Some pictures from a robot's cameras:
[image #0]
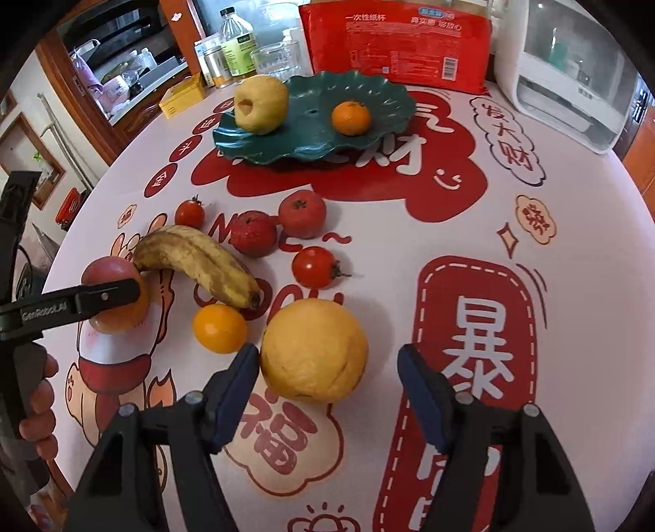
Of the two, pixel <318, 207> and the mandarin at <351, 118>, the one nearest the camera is pixel <318, 207>.
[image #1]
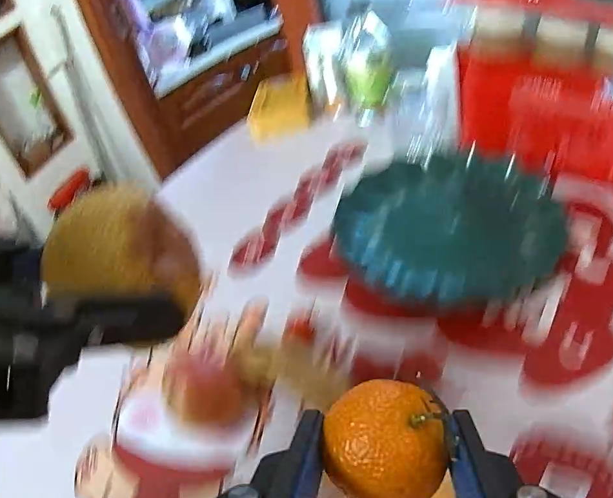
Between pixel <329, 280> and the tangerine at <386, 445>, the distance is 28.3 cm.
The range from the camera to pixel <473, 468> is 7.6 cm.
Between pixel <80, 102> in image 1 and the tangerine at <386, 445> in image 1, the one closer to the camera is the tangerine at <386, 445> in image 1.
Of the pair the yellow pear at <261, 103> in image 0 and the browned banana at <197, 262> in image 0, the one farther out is the yellow pear.
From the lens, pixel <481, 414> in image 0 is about 6.2 cm away.
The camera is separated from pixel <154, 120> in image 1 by 125.6 cm.
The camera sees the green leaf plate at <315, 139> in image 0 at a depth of 22.6 cm.
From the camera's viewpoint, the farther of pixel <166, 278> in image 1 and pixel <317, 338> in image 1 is pixel <317, 338> in image 1.
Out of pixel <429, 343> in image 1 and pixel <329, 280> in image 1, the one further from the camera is pixel <329, 280> in image 1.
